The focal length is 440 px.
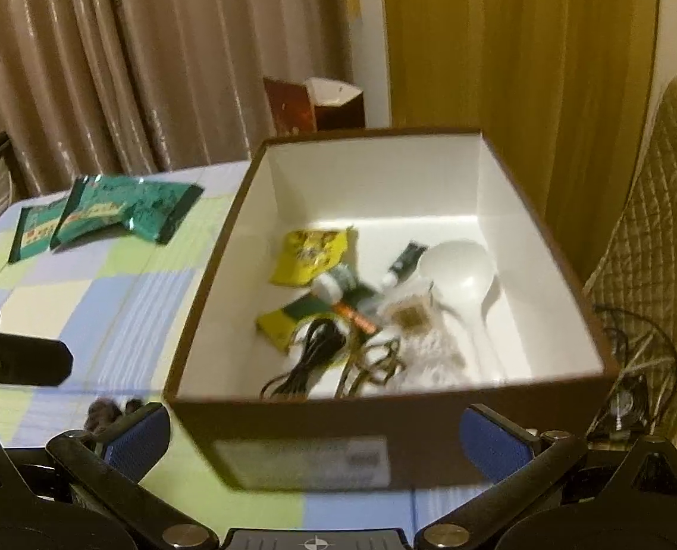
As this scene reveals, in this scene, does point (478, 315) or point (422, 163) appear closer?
point (478, 315)

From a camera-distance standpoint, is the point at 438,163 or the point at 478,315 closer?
the point at 478,315

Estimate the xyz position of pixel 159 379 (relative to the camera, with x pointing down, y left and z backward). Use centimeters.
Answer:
(9.4, 16.3, -37.6)

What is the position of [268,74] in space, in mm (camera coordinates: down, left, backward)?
(-679, 227, -1379)

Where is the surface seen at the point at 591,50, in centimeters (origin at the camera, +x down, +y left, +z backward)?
(-38.3, -42.9, -59.4)

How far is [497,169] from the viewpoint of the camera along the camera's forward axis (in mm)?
410

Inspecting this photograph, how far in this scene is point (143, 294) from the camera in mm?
472

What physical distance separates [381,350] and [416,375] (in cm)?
5.2

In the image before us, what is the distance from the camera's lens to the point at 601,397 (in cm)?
20.6

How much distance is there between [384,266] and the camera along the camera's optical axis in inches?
18.36

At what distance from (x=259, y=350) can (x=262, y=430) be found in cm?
16.3

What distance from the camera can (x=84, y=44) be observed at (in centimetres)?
120.3

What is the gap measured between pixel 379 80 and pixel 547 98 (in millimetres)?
295

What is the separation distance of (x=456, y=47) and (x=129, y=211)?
0.533 meters

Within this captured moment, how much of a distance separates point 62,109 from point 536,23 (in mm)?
1552

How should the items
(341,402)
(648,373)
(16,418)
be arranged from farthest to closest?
(648,373) → (16,418) → (341,402)

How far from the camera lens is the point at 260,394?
1.135 ft

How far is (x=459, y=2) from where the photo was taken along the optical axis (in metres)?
0.556

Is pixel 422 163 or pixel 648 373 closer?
pixel 422 163

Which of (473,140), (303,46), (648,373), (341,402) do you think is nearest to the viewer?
(341,402)

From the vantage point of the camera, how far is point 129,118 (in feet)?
4.418

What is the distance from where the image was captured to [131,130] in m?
1.376

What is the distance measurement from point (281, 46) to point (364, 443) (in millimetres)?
1385
